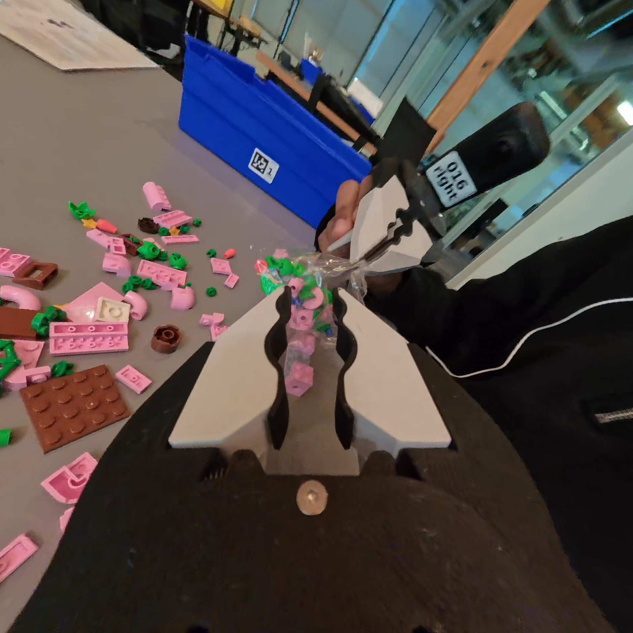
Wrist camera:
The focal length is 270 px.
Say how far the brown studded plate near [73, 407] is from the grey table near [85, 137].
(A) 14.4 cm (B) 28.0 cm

(B) 28.0 cm

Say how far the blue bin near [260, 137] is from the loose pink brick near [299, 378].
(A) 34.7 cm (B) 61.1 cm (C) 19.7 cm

(A) 34.7 cm

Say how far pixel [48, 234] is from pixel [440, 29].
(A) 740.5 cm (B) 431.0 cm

(A) 740.5 cm

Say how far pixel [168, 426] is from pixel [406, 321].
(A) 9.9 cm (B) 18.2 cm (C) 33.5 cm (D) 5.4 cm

(C) 33.5 cm

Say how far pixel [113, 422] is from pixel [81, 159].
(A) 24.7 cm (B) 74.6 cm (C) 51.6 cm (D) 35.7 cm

(A) 24.7 cm

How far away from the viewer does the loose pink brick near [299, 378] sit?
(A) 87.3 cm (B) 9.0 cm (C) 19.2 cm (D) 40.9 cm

(C) 19.2 cm

